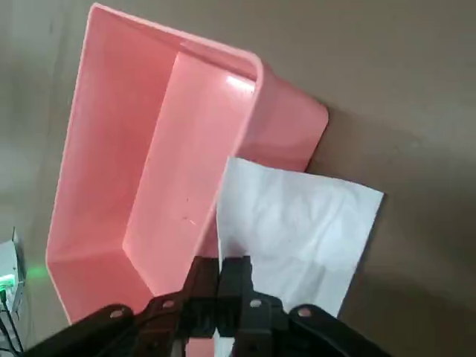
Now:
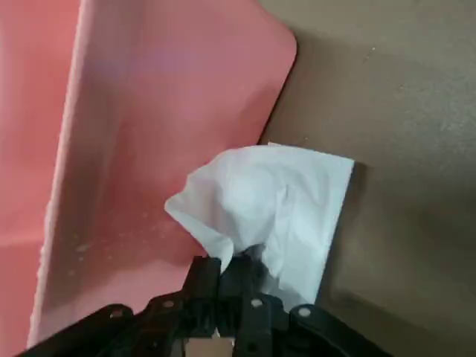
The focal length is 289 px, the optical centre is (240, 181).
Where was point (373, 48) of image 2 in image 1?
[380, 122]
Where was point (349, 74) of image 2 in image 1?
[364, 136]
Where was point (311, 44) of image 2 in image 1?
[338, 114]
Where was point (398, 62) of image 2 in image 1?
[395, 132]
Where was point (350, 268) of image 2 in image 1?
[370, 260]
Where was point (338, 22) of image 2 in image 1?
[356, 103]
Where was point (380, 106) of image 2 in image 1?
[385, 158]
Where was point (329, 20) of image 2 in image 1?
[350, 101]
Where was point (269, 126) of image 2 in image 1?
[309, 166]
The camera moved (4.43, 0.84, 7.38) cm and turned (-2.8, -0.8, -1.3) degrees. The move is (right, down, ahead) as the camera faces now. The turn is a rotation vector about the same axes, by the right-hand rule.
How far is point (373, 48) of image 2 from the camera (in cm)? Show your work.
Match in image 1: (380, 122)
Lens distortion: small
With the camera's turn undone = (380, 122) rotated by (2.8, 0.8, 1.3) degrees = (388, 110)
Shift in y = 110 - 48 = 62 px
Pixels from centre = 110 - 181 = -71 px
Depth = (focal length · move down - pixels from centre · move ahead) / shift = (289 · 0.84 - (-71) · 7.38) / 62 = (242.76 - (-523.98)) / 62 = 766.74 / 62 = 12.4 cm
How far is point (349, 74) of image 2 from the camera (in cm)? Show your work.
Match in image 1: (364, 136)
Lens distortion: small
With the camera's turn undone = (364, 136) rotated by (2.8, 0.8, 1.3) degrees = (371, 124)
Shift in y = 124 - 74 = 50 px
Pixels from centre = 124 - 181 = -57 px
Depth = (focal length · move down - pixels from centre · move ahead) / shift = (289 · 0.84 - (-57) · 7.38) / 50 = (242.76 - (-420.66)) / 50 = 663.42 / 50 = 13.3 cm
